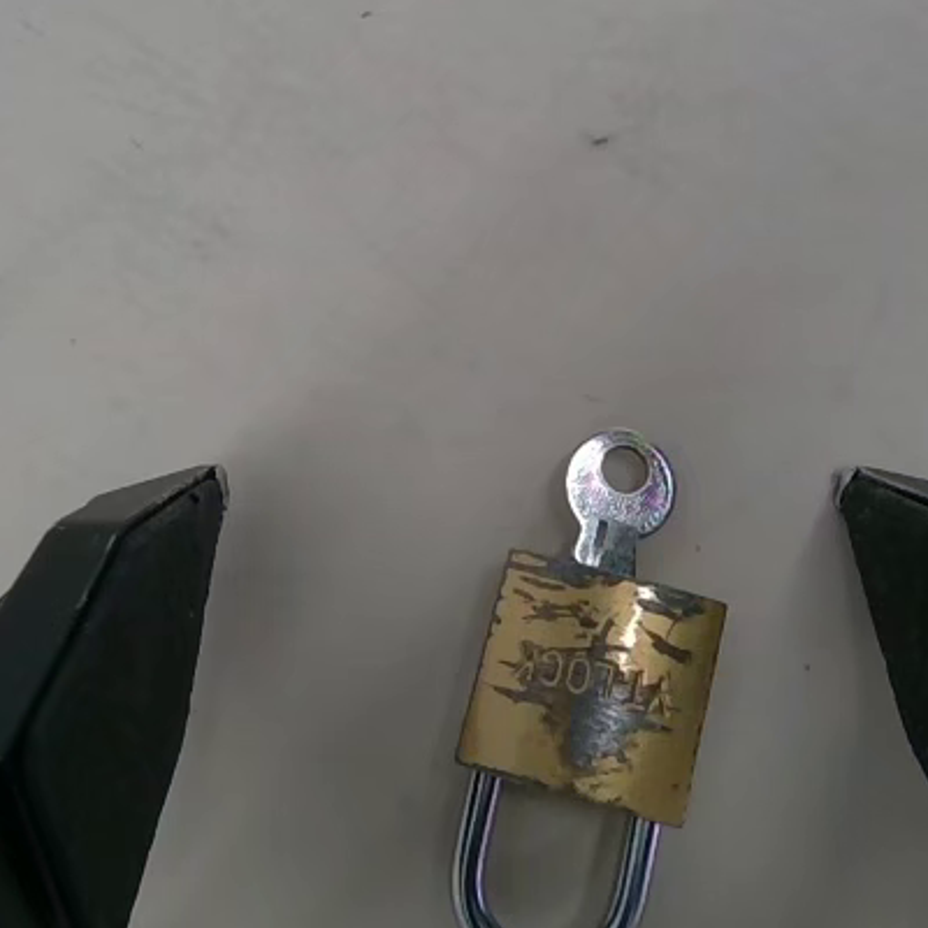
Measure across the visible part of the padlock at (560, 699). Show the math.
True size ≈ 2.3 cm
Edge pixels: (476, 683), (699, 728)
Apparent size = √((699 − 476)² + (728 − 683)²) = 227 px
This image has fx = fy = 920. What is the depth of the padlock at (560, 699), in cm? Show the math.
Distance = focal length × true size ÷ apparent size = 920 × 2.3 ÷ 227 = 9.3 cm
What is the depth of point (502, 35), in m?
0.116
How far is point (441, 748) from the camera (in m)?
0.097
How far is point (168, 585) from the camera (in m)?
0.084
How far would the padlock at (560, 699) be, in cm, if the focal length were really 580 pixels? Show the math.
Distance = focal length × true size ÷ apparent size = 580 × 2.3 ÷ 227 = 5.9 cm
